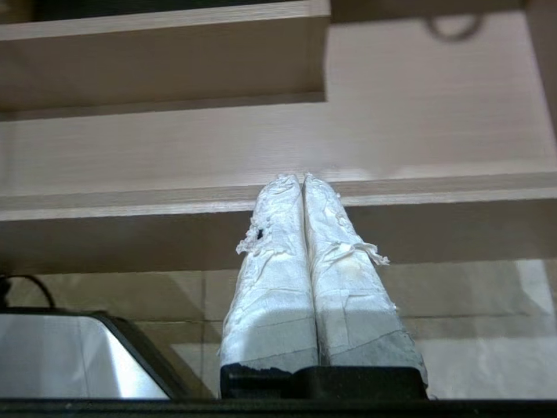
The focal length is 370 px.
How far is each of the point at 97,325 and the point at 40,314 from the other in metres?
0.07

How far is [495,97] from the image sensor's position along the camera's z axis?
430 mm

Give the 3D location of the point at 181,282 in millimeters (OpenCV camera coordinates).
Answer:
(-167, 126, 637)

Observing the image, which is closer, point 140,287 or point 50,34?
point 50,34

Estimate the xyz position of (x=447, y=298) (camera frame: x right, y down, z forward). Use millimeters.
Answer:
(273, 145, 612)

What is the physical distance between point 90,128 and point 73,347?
0.25 metres

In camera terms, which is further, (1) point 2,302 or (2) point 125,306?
(2) point 125,306

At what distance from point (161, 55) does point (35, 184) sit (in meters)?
0.22

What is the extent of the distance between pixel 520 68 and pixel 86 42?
47.0 centimetres

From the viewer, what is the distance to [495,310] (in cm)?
60.4

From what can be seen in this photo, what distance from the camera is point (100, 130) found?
17.60 inches

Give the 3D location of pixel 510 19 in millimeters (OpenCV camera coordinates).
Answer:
(280, -228, 456)

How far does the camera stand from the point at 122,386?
1.238 ft

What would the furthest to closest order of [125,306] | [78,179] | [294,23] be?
[125,306]
[78,179]
[294,23]

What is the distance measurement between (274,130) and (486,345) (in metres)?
0.47

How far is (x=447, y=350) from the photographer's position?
59.0 cm

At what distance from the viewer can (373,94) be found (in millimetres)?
441

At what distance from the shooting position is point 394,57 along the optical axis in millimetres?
454

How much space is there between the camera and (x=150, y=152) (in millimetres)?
436

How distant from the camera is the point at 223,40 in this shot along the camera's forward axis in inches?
14.05

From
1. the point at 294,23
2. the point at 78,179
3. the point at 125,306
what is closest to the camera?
the point at 294,23

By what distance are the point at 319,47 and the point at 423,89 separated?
0.482 feet

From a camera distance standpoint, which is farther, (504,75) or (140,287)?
(140,287)
